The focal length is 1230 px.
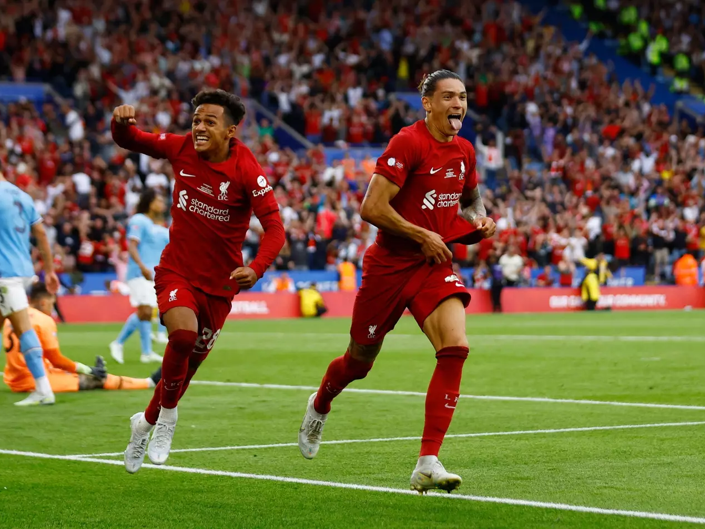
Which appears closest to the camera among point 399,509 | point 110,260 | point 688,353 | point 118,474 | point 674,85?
point 399,509

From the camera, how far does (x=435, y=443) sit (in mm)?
7018

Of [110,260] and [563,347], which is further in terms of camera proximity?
[110,260]

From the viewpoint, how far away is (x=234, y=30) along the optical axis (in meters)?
38.5

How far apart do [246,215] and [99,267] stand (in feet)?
71.3

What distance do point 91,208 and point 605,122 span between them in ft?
66.8

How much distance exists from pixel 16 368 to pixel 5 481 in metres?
5.95

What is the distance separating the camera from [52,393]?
12712 millimetres

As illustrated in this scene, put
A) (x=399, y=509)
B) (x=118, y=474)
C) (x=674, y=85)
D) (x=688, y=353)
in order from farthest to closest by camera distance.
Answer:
(x=674, y=85)
(x=688, y=353)
(x=118, y=474)
(x=399, y=509)

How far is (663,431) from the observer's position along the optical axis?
980cm

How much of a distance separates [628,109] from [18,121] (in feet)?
72.1

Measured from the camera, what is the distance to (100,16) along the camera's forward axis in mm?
35997

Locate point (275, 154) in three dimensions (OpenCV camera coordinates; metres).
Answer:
(-2.16, -3.12, 34.77)

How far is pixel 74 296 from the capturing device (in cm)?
2845

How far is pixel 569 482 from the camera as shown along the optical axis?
742cm

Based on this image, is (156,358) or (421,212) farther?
(156,358)

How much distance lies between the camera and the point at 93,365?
17.3 meters

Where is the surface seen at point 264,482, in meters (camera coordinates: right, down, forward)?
(-0.55, 1.35, 7.64)

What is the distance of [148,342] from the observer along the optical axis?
1802cm

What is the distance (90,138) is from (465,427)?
940 inches

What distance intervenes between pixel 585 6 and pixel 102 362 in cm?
4077

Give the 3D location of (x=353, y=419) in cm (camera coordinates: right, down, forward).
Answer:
(0, 139, 1102)

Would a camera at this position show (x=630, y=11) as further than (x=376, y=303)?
Yes
